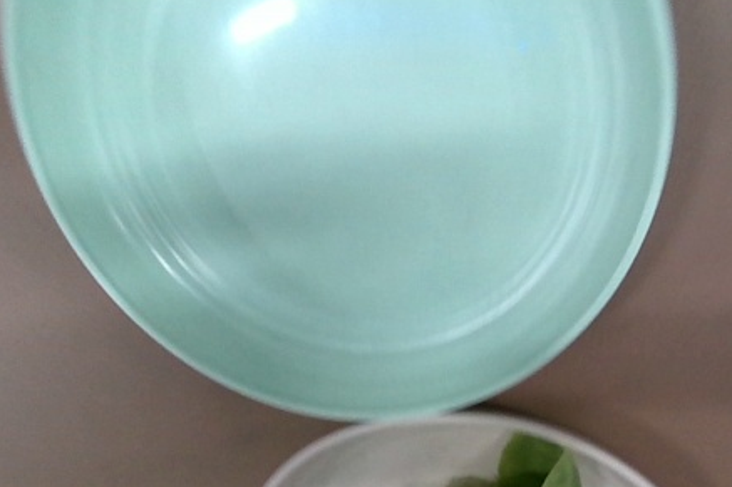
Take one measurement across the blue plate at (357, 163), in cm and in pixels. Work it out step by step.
True size ~ 19.0 cm
Edge pixels: (36, 174), (664, 174)
Size in pixels = 664 - 36 = 628 px
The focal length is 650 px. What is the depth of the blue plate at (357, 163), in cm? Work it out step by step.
Distance = focal length * true size / size in pixels = 650 * 19.0 / 628 = 19.7 cm
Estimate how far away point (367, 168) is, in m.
0.204
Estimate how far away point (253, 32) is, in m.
0.191
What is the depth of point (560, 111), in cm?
18.6
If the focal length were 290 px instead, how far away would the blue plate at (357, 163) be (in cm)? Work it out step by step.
Distance = focal length * true size / size in pixels = 290 * 19.0 / 628 = 8.8 cm
